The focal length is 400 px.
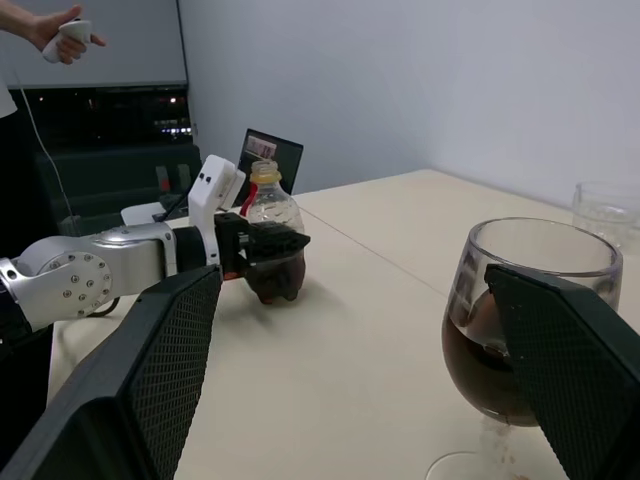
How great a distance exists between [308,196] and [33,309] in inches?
20.01

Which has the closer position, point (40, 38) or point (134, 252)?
point (134, 252)

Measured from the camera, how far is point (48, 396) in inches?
12.45

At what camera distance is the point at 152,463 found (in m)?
0.063

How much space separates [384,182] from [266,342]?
0.506 metres

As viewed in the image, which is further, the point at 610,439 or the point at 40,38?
the point at 40,38

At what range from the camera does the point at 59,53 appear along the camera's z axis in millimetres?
792

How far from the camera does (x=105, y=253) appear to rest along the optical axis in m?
0.311

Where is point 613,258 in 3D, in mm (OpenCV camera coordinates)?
(131, 8, 172)

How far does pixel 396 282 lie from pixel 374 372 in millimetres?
143

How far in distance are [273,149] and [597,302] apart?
897 mm

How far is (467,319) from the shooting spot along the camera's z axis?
0.191 meters

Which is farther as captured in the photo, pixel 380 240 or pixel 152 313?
pixel 380 240

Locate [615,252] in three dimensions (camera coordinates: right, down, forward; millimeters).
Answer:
(133, 5, 174)

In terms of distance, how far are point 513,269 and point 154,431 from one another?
81 millimetres

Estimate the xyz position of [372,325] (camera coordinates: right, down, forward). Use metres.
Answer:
(0.056, 0.082, 0.386)

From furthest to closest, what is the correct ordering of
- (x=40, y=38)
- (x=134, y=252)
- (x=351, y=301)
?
(x=40, y=38), (x=351, y=301), (x=134, y=252)

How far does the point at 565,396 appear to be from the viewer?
72mm

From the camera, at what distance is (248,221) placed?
1.267ft

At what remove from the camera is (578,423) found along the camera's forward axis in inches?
2.69

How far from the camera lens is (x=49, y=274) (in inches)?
11.19

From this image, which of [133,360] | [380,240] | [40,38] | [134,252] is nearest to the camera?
[133,360]

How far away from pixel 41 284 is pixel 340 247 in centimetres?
34.7
